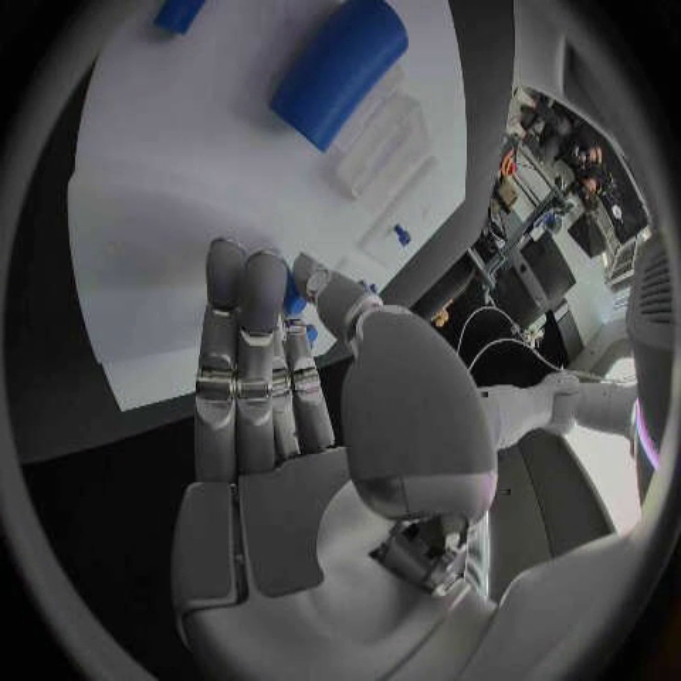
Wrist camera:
Query: what depth is the spot at 344,253 at
In centimeters, please. A rough figure will do. Reply in plain English.
Result: The estimated depth of the spot at 344,253 from the camera is 19cm.
Query: Depth reading at the spot at 385,236? In centimeters, please. A rough figure will do. Reply in plain English.
Result: In this image, the depth of the spot at 385,236 is roughly 20cm.
Query: Looking at this photo, what's the depth of the spot at 250,139? In centimeters, please. A rough figure will do. Reply in plain English.
Result: From the lens, the spot at 250,139 is about 7cm away.
Query: how far away is the spot at 297,214 from the camera in this shot
In centimeters, please. A rough figure will do. Reply in plain English.
Result: Judging by eye, the spot at 297,214 is 12cm from the camera.
